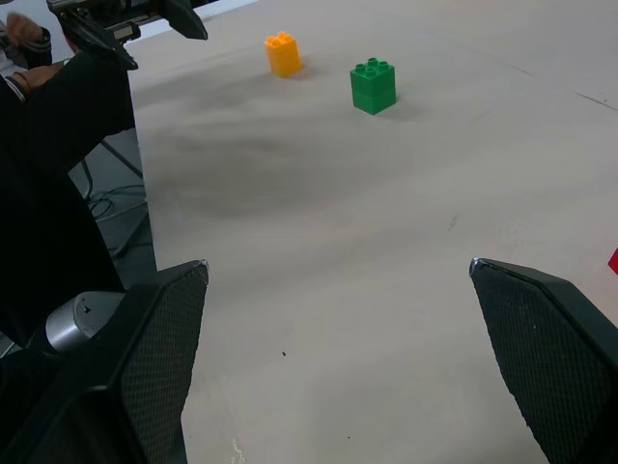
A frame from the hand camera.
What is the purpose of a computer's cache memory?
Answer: Cache memory stores frequently used data so that the processor can access it more quickly.
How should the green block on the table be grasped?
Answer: Gently, by two opposite sides
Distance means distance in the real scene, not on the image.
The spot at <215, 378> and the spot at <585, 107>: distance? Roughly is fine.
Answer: 337 mm
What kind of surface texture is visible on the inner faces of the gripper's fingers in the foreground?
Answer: A fine, grid-like texture
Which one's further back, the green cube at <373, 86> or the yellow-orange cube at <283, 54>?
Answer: The yellow-orange cube
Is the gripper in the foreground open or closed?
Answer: Open
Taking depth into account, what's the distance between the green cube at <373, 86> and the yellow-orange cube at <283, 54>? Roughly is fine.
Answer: 153 mm
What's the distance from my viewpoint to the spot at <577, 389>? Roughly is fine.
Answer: 64 mm
